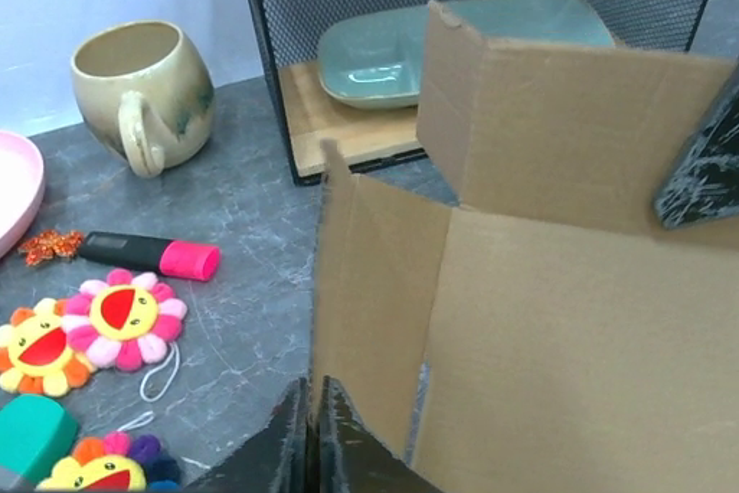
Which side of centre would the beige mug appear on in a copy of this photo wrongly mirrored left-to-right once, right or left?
Right
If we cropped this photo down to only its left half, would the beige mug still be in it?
Yes
